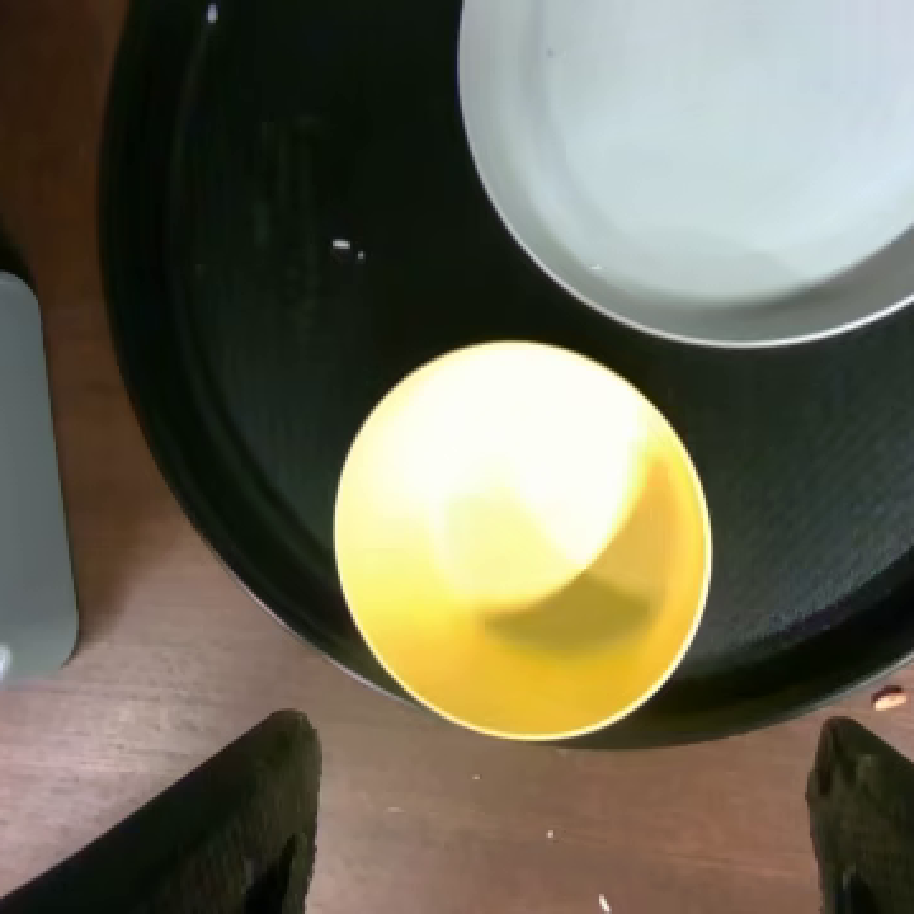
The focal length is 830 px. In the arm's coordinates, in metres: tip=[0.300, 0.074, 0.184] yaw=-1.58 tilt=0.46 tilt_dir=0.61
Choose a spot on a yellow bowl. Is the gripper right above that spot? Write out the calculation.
Yellow bowl: pixel (524, 536)
Going straight down, the gripper lands at: (711, 540)
Gap right in the picture ≈ -0.067 m
Gap up in the picture ≈ -0.006 m
Picture right, in the arm's axes = (cos(yaw), sin(yaw)) = (cos(-1.58), sin(-1.58)) = (-0.009, -1.000)
Picture up, in the arm's axes = (-sin(yaw), cos(yaw)) = (1.000, -0.009)
Move = gap right · picture right + gap up · picture up = -0.067 · (-0.009, -1.000) + (-0.006) · (1.000, -0.009) = (-0.005, 0.067) m
Target = tip + move = (0.300, 0.074) + (-0.005, 0.067) = (0.295, 0.141) m
Length of the move = √((-0.005)² + 0.067²) = 0.067 m
Lined up (within 0.02 m)? 0.067 ≥ 0.02, so no
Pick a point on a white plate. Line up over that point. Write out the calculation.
White plate: pixel (760, 161)
Going straight down, the gripper lands at: (711, 540)
Gap right in the picture ≈ 0.012 m
Gap up in the picture ≈ 0.120 m
Picture right, in the arm's axes = (cos(yaw), sin(yaw)) = (cos(-1.58), sin(-1.58)) = (-0.009, -1.000)
Picture up, in the arm's axes = (-sin(yaw), cos(yaw)) = (1.000, -0.009)
Move = gap right · picture right + gap up · picture up = 0.012 · (-0.009, -1.000) + 0.120 · (1.000, -0.009) = (0.120, -0.013) m
Target = tip + move = (0.300, 0.074) + (0.120, -0.013) = (0.420, 0.061) m
Length of the move = √(0.120² + (-0.013)²) = 0.121 m
Lined up already (within 0.02 m)? 0.121 ≥ 0.02, so no
